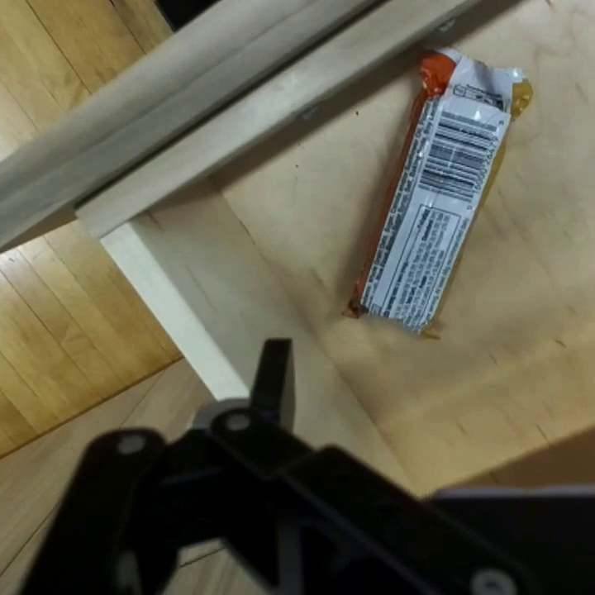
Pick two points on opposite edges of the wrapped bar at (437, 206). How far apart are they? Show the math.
Physical size ≈ 11.5 cm
Edges: (402, 325), (481, 62)
Apparent size = √((481 - 402)² + (325 - 62)²) = 275 px
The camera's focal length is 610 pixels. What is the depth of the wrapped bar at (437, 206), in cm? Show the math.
Distance = focal length × physical size / apparent size = 610 × 11.5 / 275 = 25.5 cm
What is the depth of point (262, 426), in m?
0.116
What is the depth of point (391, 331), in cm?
30.2
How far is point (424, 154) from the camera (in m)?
0.248
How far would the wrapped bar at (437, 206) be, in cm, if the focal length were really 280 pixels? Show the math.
Distance = focal length × physical size / apparent size = 280 × 11.5 / 275 = 11.7 cm
